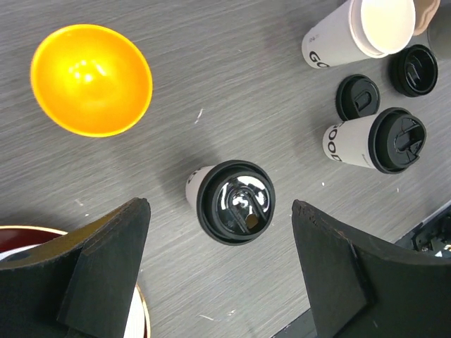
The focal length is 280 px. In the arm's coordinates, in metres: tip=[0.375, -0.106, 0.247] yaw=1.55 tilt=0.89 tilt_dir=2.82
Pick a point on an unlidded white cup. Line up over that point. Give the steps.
Unlidded white cup: pixel (363, 29)
Spot straight below the gripper: (160, 177)
Gap right in the image: about 0.211 m
Gap up in the image: about 0.173 m
Image right, in the arm's axes = (cos(yaw), sin(yaw)) = (cos(1.55), sin(1.55)) = (0.021, 1.000)
Image up, in the arm's axes = (-sin(yaw), cos(yaw)) = (-1.000, 0.021)
Move = gap right * image right + gap up * image up = 0.211 * (0.021, 1.000) + 0.173 * (-1.000, 0.021) = (-0.169, 0.215) m
New position = tip + move = (0.375, -0.106) + (-0.169, 0.215) = (0.206, 0.109) m
Distance to move = sqrt((-0.169)^2 + 0.215^2) = 0.273 m
Lined up to begin with (within 0.02 m)? 0.273 >= 0.02, so no
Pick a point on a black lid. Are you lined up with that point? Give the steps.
Black lid: pixel (357, 100)
Spot straight below the gripper: (160, 177)
Gap right in the image: about 0.324 m
Gap up in the image: about 0.125 m
Image right, in the arm's axes = (cos(yaw), sin(yaw)) = (cos(1.55), sin(1.55)) = (0.021, 1.000)
Image up, in the arm's axes = (-sin(yaw), cos(yaw)) = (-1.000, 0.021)
Move = gap right * image right + gap up * image up = 0.324 * (0.021, 1.000) + 0.125 * (-1.000, 0.021) = (-0.118, 0.327) m
New position = tip + move = (0.375, -0.106) + (-0.118, 0.327) = (0.257, 0.221) m
Distance to move = sqrt((-0.118)^2 + 0.327^2) = 0.348 m
Lined up (within 0.02 m)? 0.348 >= 0.02, so no
